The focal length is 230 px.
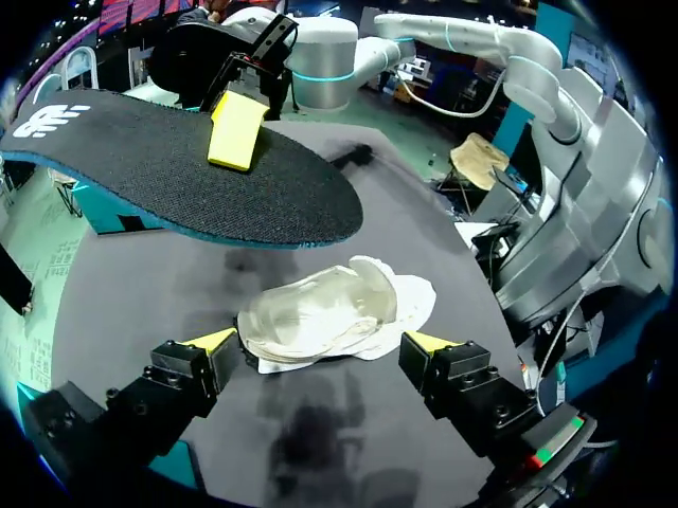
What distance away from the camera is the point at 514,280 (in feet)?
1.92

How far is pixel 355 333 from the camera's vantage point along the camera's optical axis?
21.8 centimetres

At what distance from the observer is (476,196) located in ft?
6.64

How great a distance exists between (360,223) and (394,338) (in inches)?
7.90

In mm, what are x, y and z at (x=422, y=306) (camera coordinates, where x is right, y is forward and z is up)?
(131, 298, -76)

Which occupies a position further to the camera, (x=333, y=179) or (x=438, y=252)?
(x=438, y=252)

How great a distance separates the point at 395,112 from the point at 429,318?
4.59 metres

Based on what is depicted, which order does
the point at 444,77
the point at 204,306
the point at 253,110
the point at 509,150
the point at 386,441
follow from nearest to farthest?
the point at 253,110
the point at 386,441
the point at 204,306
the point at 509,150
the point at 444,77

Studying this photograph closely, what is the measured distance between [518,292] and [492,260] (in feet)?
0.81

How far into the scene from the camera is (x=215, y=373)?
69mm

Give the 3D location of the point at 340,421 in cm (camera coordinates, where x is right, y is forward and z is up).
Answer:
(1.3, 23.3, -22.0)

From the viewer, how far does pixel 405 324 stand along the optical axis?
28.1 centimetres

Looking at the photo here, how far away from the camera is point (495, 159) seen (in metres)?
1.70

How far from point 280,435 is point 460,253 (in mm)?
508

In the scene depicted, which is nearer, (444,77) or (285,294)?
(285,294)

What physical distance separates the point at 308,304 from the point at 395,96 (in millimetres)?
5877

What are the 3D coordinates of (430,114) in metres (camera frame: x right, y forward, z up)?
(2.409, 4.274, 3.358)

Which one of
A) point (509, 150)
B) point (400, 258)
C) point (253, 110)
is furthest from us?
point (509, 150)

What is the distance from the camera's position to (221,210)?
77mm

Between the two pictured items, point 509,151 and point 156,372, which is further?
point 509,151

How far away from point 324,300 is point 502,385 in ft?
0.74

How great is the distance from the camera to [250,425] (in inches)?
8.22

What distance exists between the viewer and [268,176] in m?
0.10
